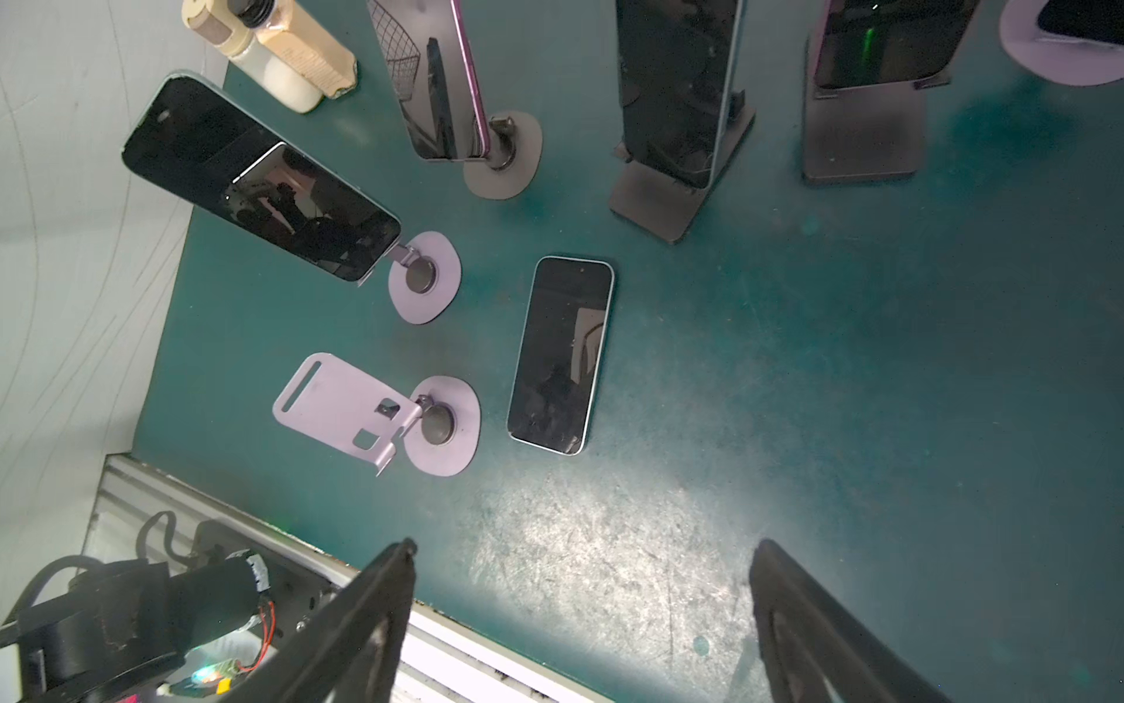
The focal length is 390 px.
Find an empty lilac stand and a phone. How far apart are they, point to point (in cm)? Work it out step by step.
Empty lilac stand: at (376, 413), depth: about 29.3 cm
Phone: at (562, 356), depth: about 32.1 cm
Gap across the image: about 14.3 cm
Depth gap = 32.1 - 29.3 = 2.8 cm
Distance = sqrt(gap across the image^2 + depth gap^2) = sqrt(14.3^2 + 2.8^2) = 14.6 cm
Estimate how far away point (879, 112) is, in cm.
26.9
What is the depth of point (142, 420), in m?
0.510
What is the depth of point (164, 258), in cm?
54.2
